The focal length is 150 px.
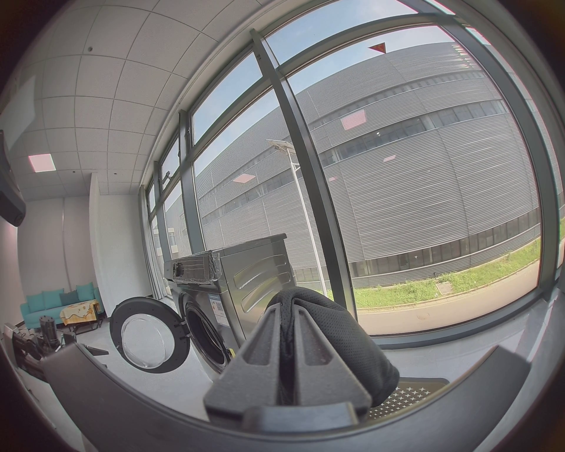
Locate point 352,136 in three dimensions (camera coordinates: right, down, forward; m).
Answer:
(0.364, -0.466, 0.690)

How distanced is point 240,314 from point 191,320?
17.69 inches

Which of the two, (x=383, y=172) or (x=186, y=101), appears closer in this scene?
(x=383, y=172)

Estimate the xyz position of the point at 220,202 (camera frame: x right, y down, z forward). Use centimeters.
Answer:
(-59.2, -22.1, 139.4)

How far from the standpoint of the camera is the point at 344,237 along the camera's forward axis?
2.581ft

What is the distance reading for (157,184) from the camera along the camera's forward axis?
2.498 metres

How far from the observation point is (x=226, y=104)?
50.56 inches

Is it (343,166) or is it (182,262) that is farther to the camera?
(343,166)

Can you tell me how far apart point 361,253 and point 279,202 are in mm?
598

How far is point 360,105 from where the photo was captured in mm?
635

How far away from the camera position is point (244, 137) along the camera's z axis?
1.169 meters

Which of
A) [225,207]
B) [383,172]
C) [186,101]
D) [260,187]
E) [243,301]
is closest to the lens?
[243,301]

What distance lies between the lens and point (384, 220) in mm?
668

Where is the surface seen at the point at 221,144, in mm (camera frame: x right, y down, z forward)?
(-621, -817, 1369)

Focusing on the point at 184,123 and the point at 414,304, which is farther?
the point at 184,123

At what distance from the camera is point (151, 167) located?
2567 mm

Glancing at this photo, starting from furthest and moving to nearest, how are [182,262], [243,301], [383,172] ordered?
[383,172]
[182,262]
[243,301]

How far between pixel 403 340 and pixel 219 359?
1.000 m

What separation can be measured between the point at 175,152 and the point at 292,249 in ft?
8.107

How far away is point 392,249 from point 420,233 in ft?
0.533

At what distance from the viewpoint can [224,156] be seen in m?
1.333

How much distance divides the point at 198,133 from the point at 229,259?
6.495 ft

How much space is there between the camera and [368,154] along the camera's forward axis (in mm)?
665
